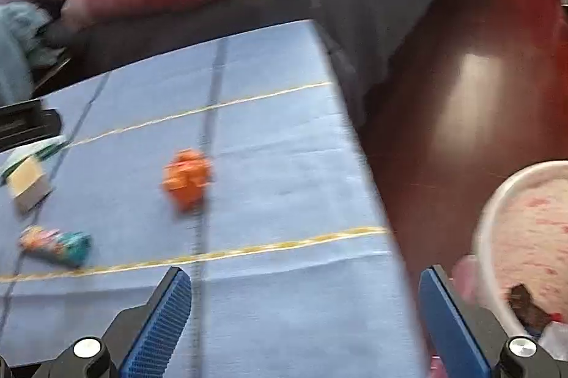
To grasp the orange block, the gripper must open about 3.4 centimeters.
